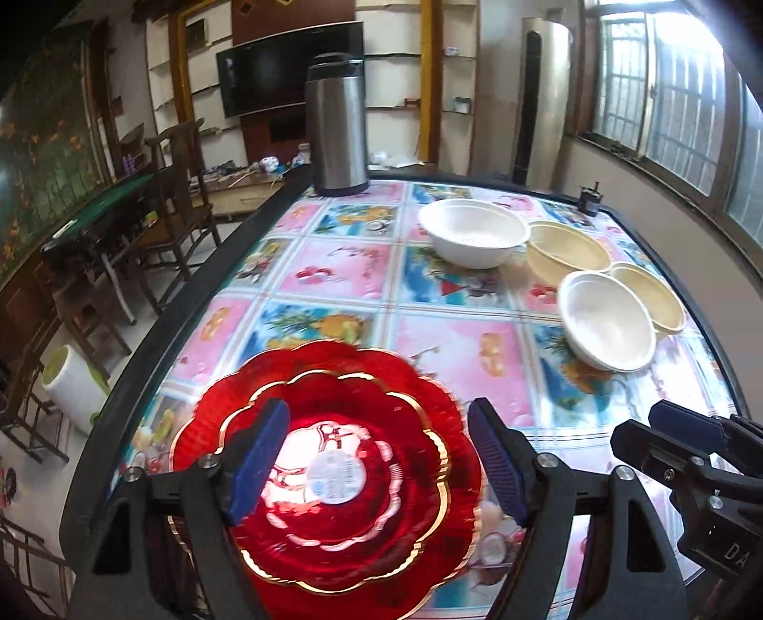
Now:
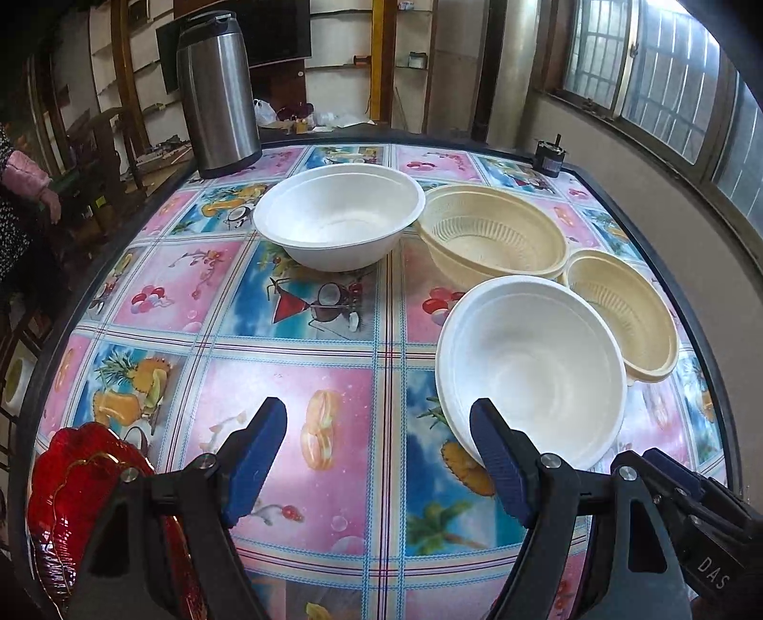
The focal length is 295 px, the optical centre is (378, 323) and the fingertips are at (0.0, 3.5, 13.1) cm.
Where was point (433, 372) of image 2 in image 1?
[546, 327]
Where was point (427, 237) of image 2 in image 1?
[535, 249]
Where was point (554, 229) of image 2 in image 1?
[602, 250]
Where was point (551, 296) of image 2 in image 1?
[607, 284]
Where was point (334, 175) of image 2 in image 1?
[460, 206]
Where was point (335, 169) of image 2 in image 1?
[456, 202]
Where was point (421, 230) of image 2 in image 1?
[530, 245]
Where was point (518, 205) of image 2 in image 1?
[577, 235]
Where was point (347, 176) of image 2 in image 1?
[468, 208]
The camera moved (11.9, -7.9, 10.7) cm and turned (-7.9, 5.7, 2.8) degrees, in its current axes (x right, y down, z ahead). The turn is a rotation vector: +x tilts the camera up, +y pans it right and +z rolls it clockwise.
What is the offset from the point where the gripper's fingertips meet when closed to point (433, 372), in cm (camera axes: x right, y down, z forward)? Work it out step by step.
In image 1: (546, 327)
Lens distortion: significant, but it mostly cancels in the depth
Corrected for the turn = (546, 327) rotated by (7.9, -5.7, -2.8) degrees = (509, 280)
Shift in y = 280 - 372 = -92 px
Pixels from centre = 280 - 323 = -43 px
Depth = (focal length · move down - pixels from centre · move ahead) / shift = (295 · (-7.9) - (-43) · 10.7) / (-92) = (-2330.5 - (-460.1)) / (-92) = -1870.4 / (-92) = 20.3 cm
Right of the camera ≈ 3.9 cm
Down from the camera ≈ 3.5 cm
Offset = (right, down, depth) - fingertips = (3.9, 3.5, 20.3) - (0.0, 3.5, 13.1) = (3.9, 0.0, 7.2) cm
Is that point where the fingertips would close? no
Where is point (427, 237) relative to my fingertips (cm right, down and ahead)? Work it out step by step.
In image 1: (535, 249)
Lens distortion: too large to triangulate
Estimated depth ≈ 21.3 cm
Right of the camera ≈ 3.7 cm
Down from the camera ≈ -6.5 cm
Offset = (right, down, depth) - fingertips = (3.7, -6.5, 21.3) - (0.0, 3.5, 13.1) = (3.7, -10.0, 8.2) cm
Is that point where the fingertips would close? no
